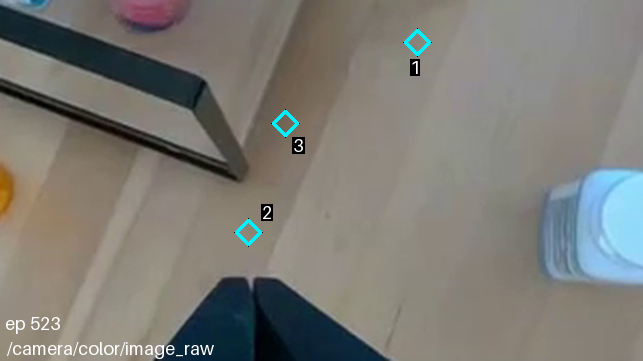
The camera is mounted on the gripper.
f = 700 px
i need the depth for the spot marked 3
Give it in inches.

15.7in

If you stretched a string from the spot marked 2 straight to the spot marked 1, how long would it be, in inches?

5.6in

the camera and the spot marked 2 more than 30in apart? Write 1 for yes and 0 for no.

0

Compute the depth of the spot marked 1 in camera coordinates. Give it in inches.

16.1in

